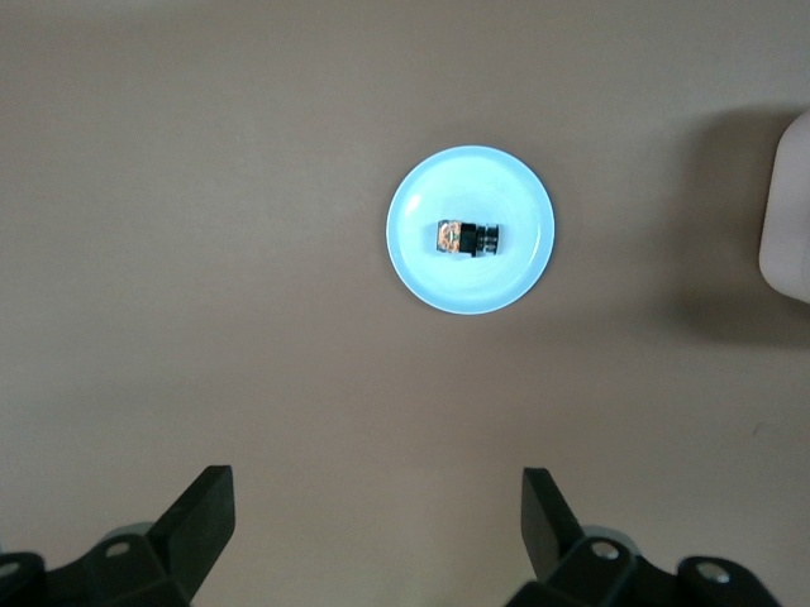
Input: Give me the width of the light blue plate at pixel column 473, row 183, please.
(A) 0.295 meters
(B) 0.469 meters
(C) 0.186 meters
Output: (C) 0.186 meters
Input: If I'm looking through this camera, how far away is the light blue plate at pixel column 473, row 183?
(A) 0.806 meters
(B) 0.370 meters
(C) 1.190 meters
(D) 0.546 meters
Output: (D) 0.546 meters
